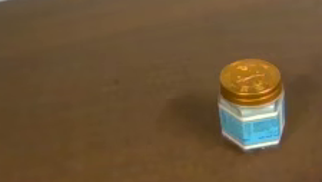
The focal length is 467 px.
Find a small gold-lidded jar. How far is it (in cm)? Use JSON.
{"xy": [252, 106], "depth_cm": 29.7}
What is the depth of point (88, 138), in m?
0.369
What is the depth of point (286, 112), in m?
0.343
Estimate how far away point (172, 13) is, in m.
0.508
